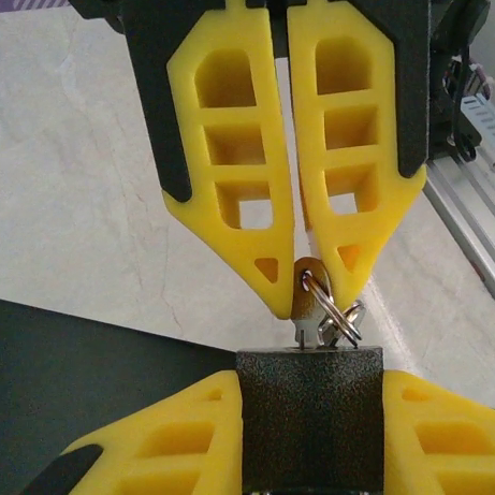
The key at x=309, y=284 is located 0.025 m from the end effector's fingertips.
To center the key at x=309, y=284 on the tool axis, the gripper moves 0.001 m left and 0.022 m up.
